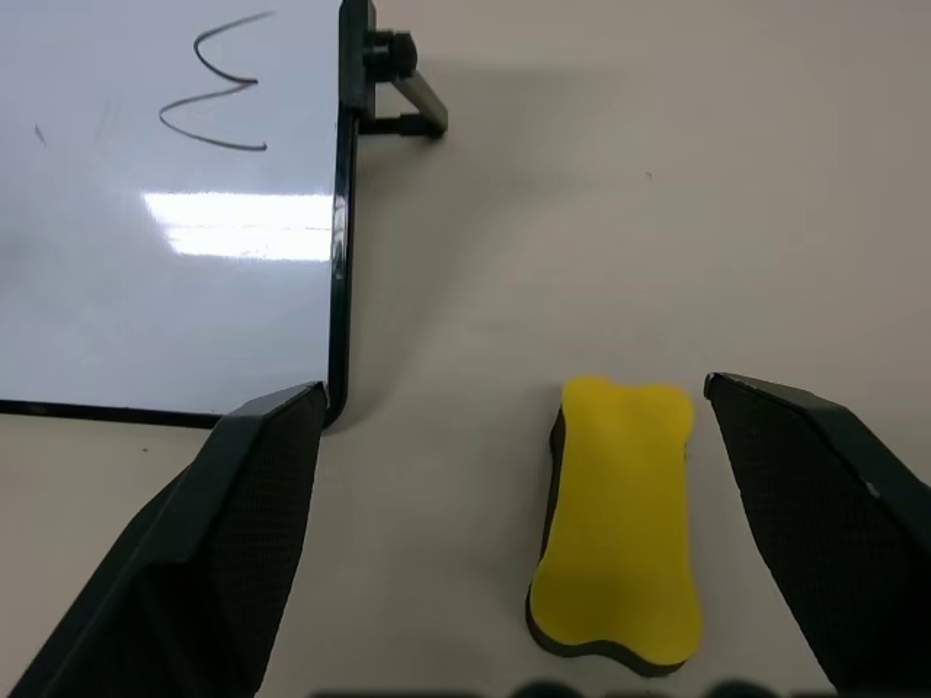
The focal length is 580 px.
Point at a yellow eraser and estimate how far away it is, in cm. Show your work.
Location: (613, 595)
Endpoints: (608, 656), (648, 386)
Span in pixels = sqrt((648 - 608)^2 + (656 - 386)^2) = 273 px
Real span ≈ 6.8 cm
Depth = focal length * real span / span in pixels = 580 * 6.8 / 273 = 14.4 cm
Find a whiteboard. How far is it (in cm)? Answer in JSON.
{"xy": [111, 306], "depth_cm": 17.2}
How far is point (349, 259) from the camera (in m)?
0.169
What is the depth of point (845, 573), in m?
0.068
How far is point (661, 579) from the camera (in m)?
0.136
